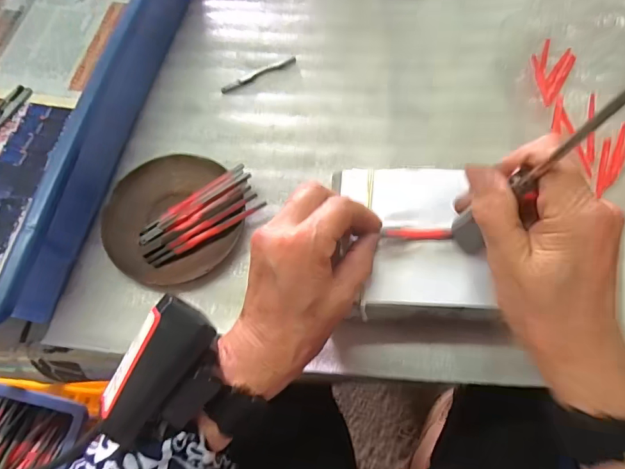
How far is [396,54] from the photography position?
0.425m

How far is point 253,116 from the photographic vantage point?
40.4cm

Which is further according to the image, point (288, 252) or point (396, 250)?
point (396, 250)

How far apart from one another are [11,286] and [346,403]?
0.682m

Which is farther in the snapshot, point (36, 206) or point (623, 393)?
point (36, 206)

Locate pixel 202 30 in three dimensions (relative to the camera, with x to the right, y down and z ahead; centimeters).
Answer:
(-11.6, -21.6, 44.8)

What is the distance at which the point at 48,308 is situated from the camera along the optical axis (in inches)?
12.97

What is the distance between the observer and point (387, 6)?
44.6 cm

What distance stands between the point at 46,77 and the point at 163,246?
24.1 centimetres

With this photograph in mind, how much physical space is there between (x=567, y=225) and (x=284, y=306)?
143 millimetres

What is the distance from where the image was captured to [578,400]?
0.682ft

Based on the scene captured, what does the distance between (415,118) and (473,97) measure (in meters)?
0.055

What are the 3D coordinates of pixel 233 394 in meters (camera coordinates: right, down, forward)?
(-0.042, 0.085, 0.229)

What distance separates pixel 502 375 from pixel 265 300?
0.181 meters

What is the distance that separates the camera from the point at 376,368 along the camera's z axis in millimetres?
316

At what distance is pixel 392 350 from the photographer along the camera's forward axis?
0.323 meters

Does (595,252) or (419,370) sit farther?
(419,370)

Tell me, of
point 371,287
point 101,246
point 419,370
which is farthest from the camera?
point 101,246

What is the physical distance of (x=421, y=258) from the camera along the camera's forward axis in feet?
0.937

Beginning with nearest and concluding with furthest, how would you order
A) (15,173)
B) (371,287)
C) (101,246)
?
1. (371,287)
2. (101,246)
3. (15,173)

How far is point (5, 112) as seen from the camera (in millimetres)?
413

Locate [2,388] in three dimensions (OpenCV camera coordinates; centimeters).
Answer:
(-36.8, 18.3, 51.2)

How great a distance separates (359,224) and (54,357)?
0.264m
